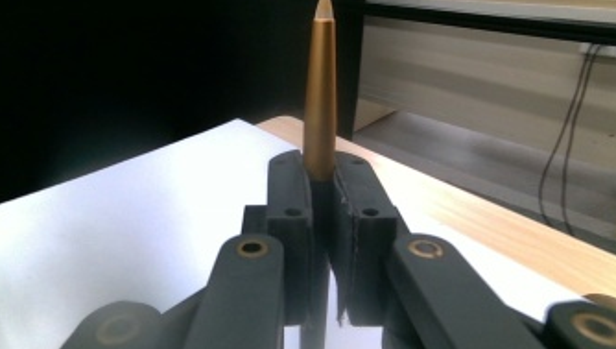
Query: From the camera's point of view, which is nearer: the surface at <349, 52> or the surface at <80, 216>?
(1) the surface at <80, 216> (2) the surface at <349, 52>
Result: 1
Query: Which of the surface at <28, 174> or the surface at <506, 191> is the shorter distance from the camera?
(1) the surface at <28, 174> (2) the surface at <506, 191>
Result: 1
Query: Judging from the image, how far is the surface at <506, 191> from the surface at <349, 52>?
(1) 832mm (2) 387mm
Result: 1
